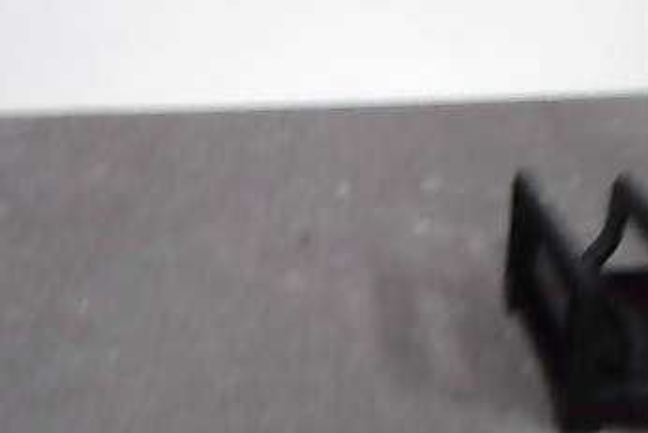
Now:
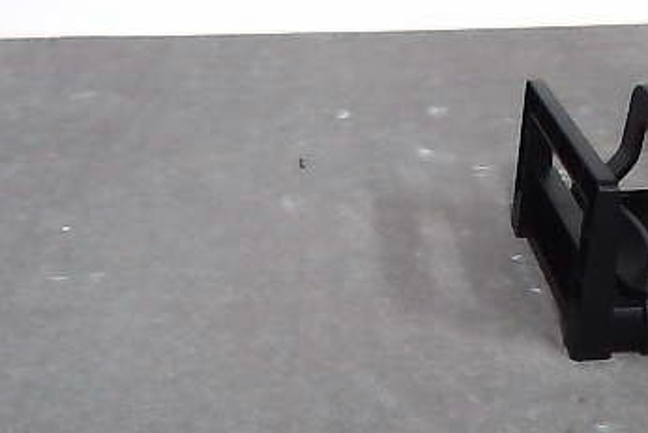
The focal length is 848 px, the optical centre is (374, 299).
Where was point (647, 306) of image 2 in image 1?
[629, 385]
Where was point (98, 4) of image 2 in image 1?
[109, 81]
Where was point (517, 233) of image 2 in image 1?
[509, 308]
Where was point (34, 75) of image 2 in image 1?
[49, 151]
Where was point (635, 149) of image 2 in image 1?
[617, 233]
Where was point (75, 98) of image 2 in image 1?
[89, 174]
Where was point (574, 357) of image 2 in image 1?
[563, 431]
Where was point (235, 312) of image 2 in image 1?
[244, 390]
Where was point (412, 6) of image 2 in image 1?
[409, 80]
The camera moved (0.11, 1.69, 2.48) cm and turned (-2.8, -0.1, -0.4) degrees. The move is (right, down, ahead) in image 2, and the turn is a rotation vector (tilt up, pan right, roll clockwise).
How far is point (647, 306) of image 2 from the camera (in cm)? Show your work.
In image 1: (629, 385)
Lens distortion: small
With the camera's turn undone = (629, 385) rotated by (2.8, 0.1, 0.4) degrees = (629, 345)
Shift in y = 345 - 306 = 39 px
Pixels from centre = 345 - 299 = 46 px
Depth = (focal length * move down - pixels from centre * move ahead) / shift = (848 * 1.69 - 46 * 2.48) / 39 = (1433.12 - 114.08) / 39 = 1319.04 / 39 = 33.8 cm
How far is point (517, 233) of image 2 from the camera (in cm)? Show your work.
In image 1: (509, 308)
Lens distortion: small
With the camera's turn undone = (509, 308) rotated by (2.8, 0.1, 0.4) degrees = (511, 267)
Shift in y = 267 - 233 = 34 px
Pixels from centre = 267 - 299 = -32 px
Depth = (focal length * move down - pixels from centre * move ahead) / shift = (848 * 1.69 - (-32) * 2.48) / 34 = (1433.12 - (-79.36)) / 34 = 1512.48 / 34 = 44.5 cm
